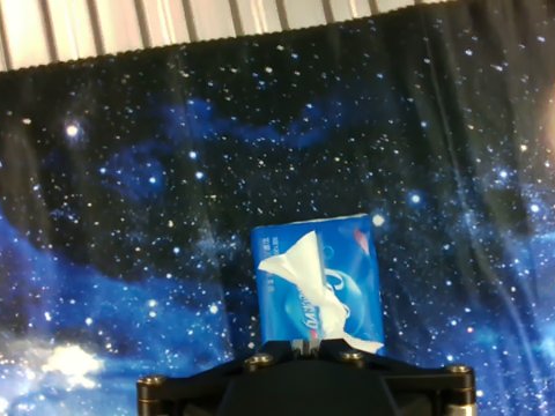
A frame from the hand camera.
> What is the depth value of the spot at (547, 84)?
0.44 m
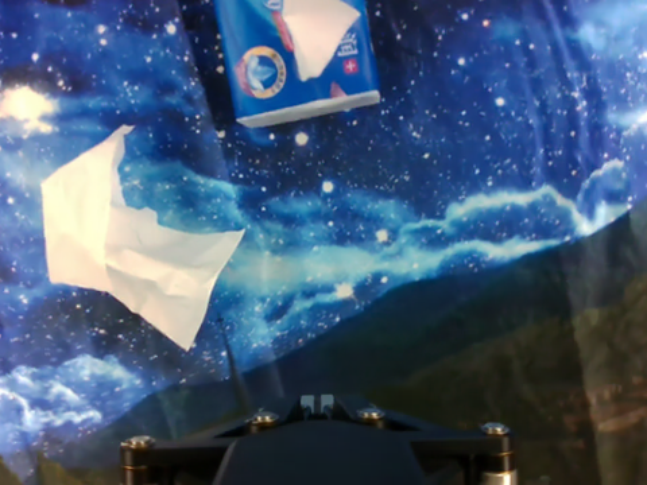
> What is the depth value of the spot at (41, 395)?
0.47 m
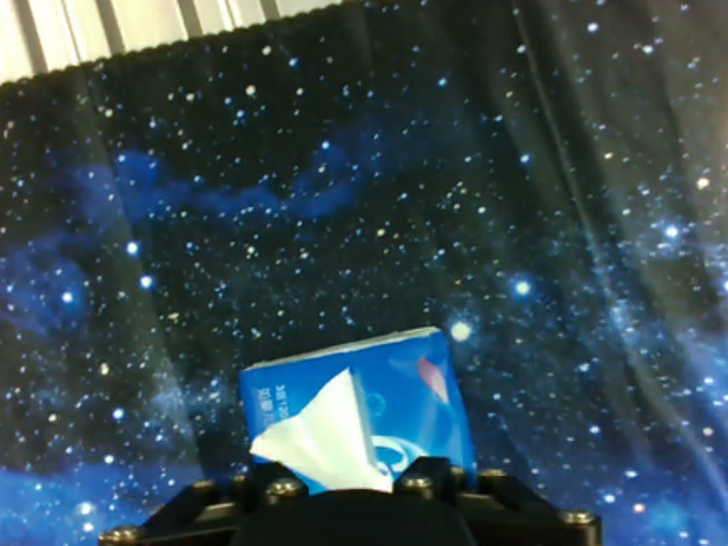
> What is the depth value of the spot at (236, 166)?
0.37 m
